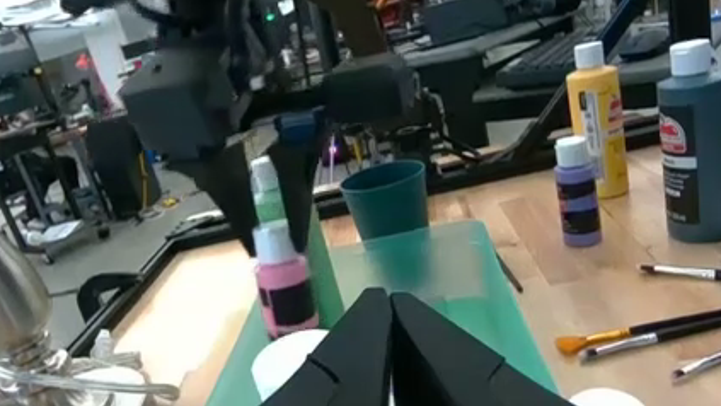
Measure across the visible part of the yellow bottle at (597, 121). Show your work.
Actual size: about 16.0 cm
Edge pixels: (587, 42), (608, 196)
Size in pixels = sqrt((608 - 587)^2 + (196 - 42)^2) = 155 px
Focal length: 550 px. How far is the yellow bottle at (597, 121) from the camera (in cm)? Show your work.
Distance from the camera = focal length * actual size / size in pixels = 550 * 16.0 / 155 = 56.8 cm
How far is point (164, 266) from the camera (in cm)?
68.7
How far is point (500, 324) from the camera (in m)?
0.377
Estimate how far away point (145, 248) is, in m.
2.968
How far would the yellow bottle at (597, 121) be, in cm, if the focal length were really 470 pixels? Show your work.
Distance from the camera = focal length * actual size / size in pixels = 470 * 16.0 / 155 = 48.5 cm
